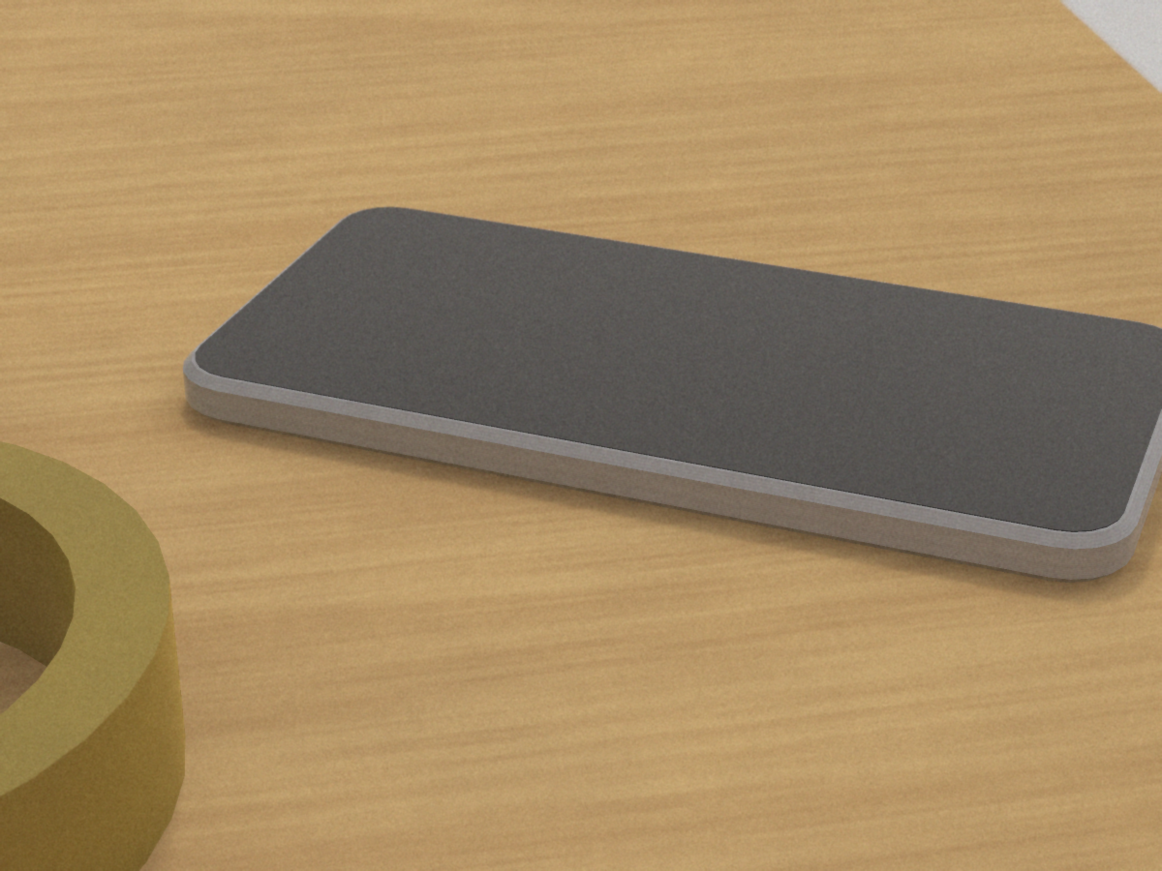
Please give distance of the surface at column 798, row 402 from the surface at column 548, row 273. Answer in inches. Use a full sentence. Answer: Going straight from the surface at column 798, row 402 to the surface at column 548, row 273 covers 2.4 inches.
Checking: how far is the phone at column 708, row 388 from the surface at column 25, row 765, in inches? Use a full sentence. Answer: Measured in 3D, the distance from the phone at column 708, row 388 to the surface at column 25, row 765 is 5.6 inches.
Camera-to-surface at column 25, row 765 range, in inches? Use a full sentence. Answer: The distance between the lens and the surface at column 25, row 765 is 10.5 inches.
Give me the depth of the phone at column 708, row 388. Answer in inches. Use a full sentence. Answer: Judging by eye, the phone at column 708, row 388 is 14.8 inches from the camera.
